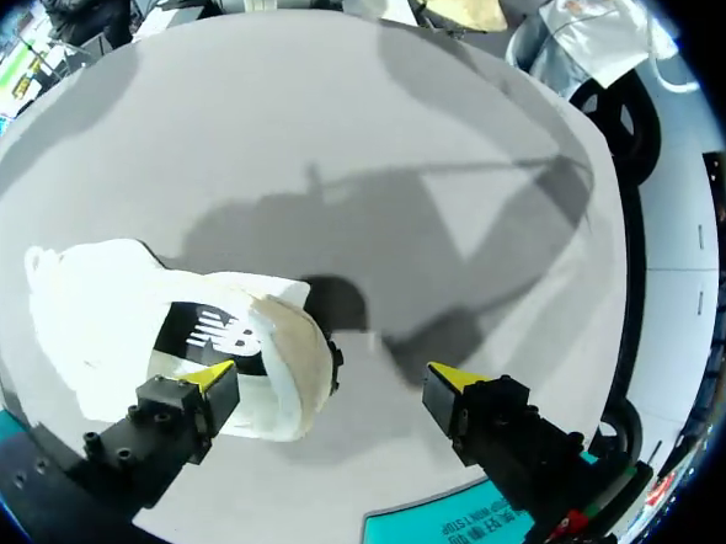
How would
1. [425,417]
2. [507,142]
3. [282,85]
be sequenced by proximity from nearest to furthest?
[282,85] → [425,417] → [507,142]

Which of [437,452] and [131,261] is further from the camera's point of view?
[437,452]

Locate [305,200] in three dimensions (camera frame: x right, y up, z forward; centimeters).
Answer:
(-4.4, 5.7, 19.6)

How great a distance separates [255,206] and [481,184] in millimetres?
216

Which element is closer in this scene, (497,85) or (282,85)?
(282,85)

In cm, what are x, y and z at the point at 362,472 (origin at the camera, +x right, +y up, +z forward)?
(0.4, -20.5, 21.0)

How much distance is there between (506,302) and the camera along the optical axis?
0.247 meters

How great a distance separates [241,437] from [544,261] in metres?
0.380

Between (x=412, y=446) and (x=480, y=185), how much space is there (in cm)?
27.6

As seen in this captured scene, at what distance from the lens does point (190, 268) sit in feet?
0.570

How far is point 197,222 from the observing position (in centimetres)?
17.4

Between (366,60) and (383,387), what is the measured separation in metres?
0.320

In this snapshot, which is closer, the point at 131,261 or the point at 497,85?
the point at 131,261

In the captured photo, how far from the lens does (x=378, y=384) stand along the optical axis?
0.698 feet

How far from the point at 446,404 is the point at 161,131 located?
0.290 m

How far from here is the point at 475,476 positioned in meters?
0.248

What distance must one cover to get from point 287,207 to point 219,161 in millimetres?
72

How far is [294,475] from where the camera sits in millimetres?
193

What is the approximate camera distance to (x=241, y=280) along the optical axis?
17.9 cm

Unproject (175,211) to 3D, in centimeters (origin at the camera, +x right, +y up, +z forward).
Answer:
(-15.2, 5.1, 16.8)

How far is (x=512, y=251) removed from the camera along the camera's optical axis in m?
0.249

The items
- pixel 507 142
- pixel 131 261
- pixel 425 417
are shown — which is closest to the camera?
pixel 131 261

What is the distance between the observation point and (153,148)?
15.8cm
